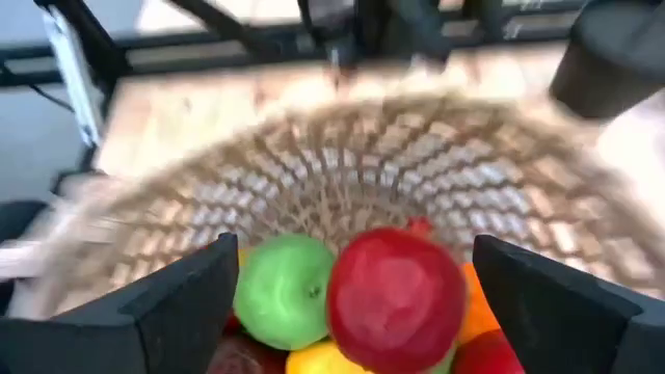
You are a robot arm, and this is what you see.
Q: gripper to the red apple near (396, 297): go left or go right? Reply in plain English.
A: The lateral correction needed for the red apple near (396, 297) is to the right.
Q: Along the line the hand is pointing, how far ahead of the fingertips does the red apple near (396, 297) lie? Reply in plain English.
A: Ignoring sideways offset, the red apple near (396, 297) is ahead of the fingertips along the tool axis by 0.044 metres.
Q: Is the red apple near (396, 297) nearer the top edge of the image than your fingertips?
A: No.
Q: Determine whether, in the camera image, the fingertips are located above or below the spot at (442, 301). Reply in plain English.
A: The fingertips appear above the spot at (442, 301) in the camera image.
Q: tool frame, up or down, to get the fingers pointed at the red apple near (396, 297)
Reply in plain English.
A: For pointing at the red apple near (396, 297), the required vertical shift in the gripper's own frame is down.
